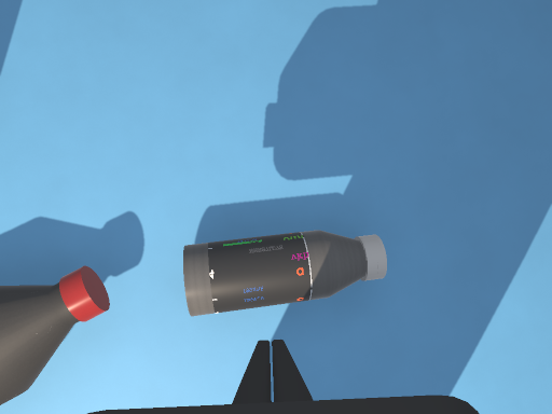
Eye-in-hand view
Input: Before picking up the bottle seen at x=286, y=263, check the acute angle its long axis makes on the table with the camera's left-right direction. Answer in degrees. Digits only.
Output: 7
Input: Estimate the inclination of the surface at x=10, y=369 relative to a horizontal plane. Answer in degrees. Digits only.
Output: 49
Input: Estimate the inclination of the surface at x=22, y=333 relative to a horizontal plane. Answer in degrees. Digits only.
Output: 31
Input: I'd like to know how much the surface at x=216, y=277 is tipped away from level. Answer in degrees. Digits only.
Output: 3
